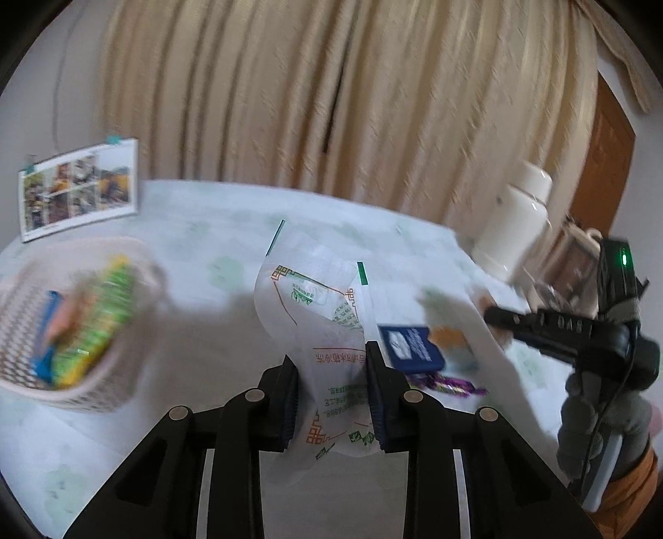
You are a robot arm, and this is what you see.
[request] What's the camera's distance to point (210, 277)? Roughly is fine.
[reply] 11 inches
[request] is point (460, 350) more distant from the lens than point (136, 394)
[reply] Yes
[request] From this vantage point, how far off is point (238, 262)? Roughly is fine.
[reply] 12 inches
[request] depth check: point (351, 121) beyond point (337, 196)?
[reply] No
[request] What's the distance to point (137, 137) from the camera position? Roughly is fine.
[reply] 25 inches
